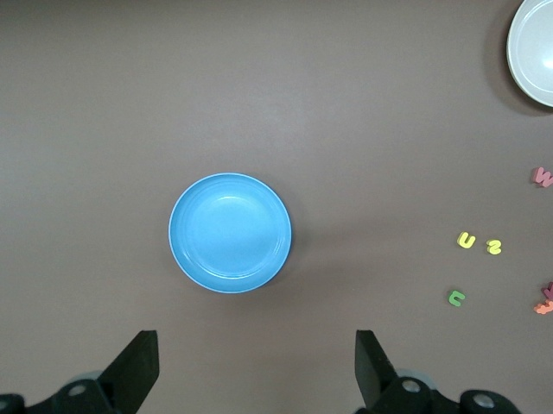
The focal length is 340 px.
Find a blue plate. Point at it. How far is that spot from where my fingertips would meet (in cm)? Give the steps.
Where the fingertips would meet: pixel (258, 337), depth ≈ 16.4 cm
Blue plate: pixel (229, 222), depth ≈ 55.5 cm
Forward = object depth − fingertip depth = 55.5 − 16.4 = 39.1 cm
Right of the fingertips ≈ -7.2 cm
Down from the fingertips ≈ -4.4 cm
Total distance = √(forward² + right² + down²) = √(39.1² + (-7.2)² + (-4.4)²) = 40.0 cm
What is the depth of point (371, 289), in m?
0.572
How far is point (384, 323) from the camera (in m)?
0.580
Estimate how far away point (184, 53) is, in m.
0.524
